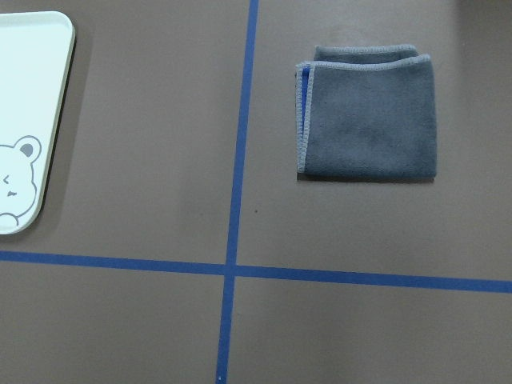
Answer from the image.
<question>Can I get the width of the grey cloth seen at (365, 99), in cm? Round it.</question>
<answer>Best guess: 13 cm.</answer>
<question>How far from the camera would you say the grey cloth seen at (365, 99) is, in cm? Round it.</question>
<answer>I'd say 36 cm.</answer>
